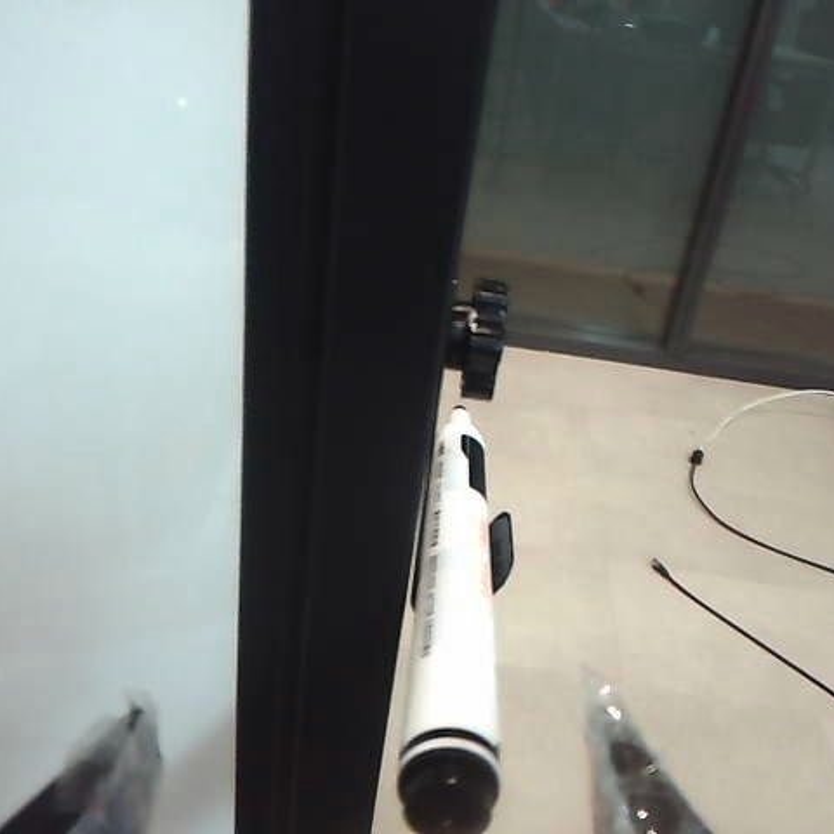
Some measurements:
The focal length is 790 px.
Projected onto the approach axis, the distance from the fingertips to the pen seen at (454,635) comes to 3.5cm.
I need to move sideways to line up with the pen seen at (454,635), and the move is 0.9cm right.
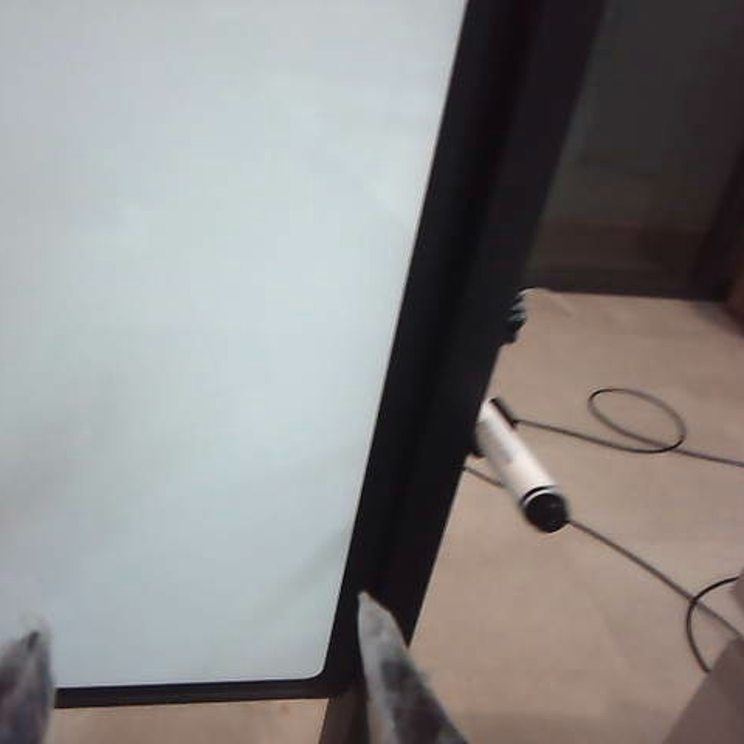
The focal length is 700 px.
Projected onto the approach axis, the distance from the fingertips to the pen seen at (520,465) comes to 14.0cm.
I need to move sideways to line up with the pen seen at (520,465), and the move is 9.5cm right.
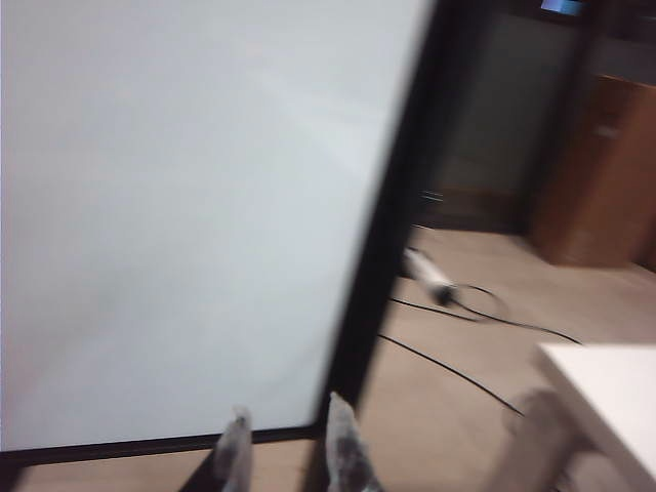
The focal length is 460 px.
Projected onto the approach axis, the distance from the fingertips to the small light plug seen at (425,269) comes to 20.8cm.
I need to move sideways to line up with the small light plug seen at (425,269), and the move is 6.9cm right.
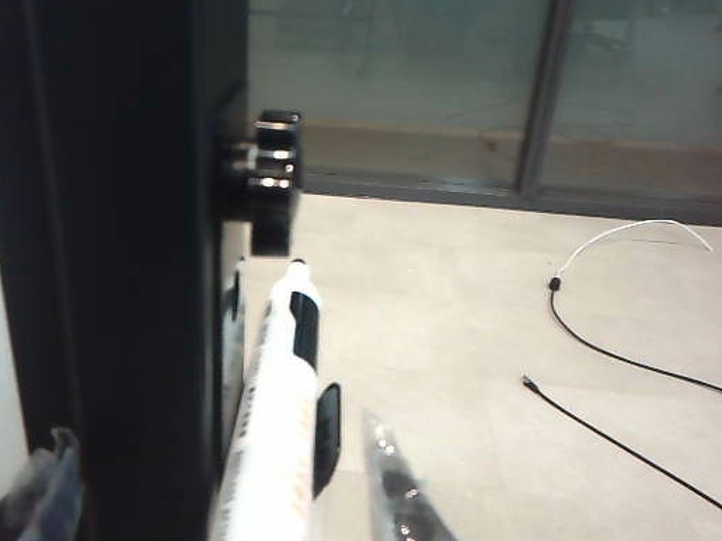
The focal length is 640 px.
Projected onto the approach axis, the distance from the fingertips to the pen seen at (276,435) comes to 0.9cm.
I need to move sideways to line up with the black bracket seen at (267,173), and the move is 0.7cm right.
